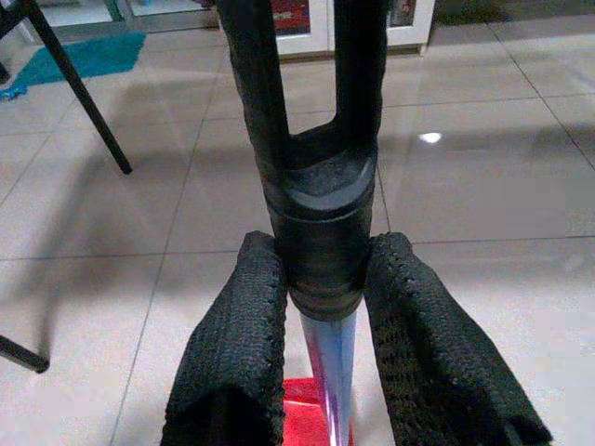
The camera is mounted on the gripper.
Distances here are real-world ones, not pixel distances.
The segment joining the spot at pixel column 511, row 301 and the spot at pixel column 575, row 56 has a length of ninety-five centimetres.
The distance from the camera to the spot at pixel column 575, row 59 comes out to one hundred twenty-one centimetres.
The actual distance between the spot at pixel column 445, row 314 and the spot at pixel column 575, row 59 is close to one hundred fifty-three centimetres.
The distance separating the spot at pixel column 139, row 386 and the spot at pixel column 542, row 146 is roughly one hundred fourteen centimetres.
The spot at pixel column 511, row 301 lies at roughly seventy-seven centimetres from the camera.
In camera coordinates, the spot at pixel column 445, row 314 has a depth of six centimetres.
